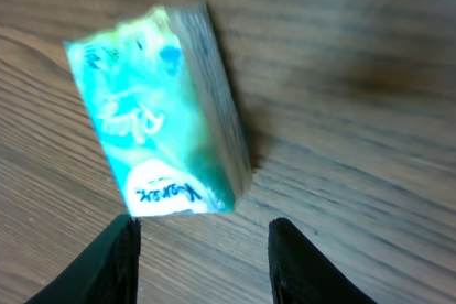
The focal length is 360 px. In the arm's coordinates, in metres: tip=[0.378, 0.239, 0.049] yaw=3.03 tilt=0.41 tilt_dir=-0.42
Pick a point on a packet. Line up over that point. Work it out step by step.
Packet: pixel (145, 65)
Spot straight below the gripper: (264, 154)
Offset right in the image ≈ -0.034 m
Offset up in the image ≈ 0.038 m
Image right, in the arm's axes = (cos(yaw), sin(yaw)) = (cos(3.03), sin(3.03)) = (-0.994, 0.111)
Image up, in the arm's axes = (-sin(yaw), cos(yaw)) = (-0.111, -0.994)
Move = offset right * image right + offset up * image up = -0.034 * (-0.994, 0.111) + 0.038 * (-0.111, -0.994) = (0.030, -0.042) m
New position = tip + move = (0.378, 0.239) + (0.030, -0.042) = (0.408, 0.197) m
Distance to move = sqrt(0.030^2 + (-0.042)^2) = 0.052 m
Lined up already (within 0.02 m)? 0.052 >= 0.02, so no
